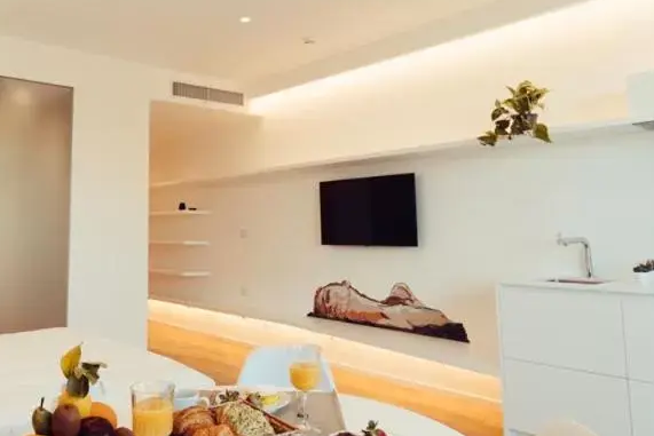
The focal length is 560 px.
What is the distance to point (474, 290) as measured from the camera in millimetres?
4706

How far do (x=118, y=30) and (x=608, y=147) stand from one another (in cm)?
370

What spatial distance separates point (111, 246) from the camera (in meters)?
4.98

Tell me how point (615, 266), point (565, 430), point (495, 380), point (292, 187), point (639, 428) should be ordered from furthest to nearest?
point (292, 187), point (495, 380), point (615, 266), point (639, 428), point (565, 430)

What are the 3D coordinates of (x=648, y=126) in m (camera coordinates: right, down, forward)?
(1.90, -0.59, 3.73)

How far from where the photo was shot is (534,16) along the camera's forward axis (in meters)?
4.11

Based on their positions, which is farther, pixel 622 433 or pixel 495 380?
pixel 495 380

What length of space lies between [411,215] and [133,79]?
289 centimetres

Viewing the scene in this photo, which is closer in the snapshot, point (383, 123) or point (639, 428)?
point (639, 428)

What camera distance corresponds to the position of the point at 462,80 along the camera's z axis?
4.77 meters

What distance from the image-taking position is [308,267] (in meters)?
5.95

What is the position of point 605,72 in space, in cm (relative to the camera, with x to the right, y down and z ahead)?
(183, -101, 408)

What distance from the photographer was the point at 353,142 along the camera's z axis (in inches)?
219

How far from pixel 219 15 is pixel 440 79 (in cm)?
195

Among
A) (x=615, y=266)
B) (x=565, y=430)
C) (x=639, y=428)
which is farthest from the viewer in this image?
(x=615, y=266)

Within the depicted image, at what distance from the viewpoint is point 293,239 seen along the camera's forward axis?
6.10 m

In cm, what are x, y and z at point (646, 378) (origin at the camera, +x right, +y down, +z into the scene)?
(162, 80, 336)

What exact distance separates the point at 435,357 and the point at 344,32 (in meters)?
2.81

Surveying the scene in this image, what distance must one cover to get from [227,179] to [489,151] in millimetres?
3293

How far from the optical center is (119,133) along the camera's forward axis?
5040mm

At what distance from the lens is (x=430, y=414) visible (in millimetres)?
4443

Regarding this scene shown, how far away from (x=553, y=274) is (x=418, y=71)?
1984 millimetres

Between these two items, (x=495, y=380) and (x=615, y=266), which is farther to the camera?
(x=495, y=380)
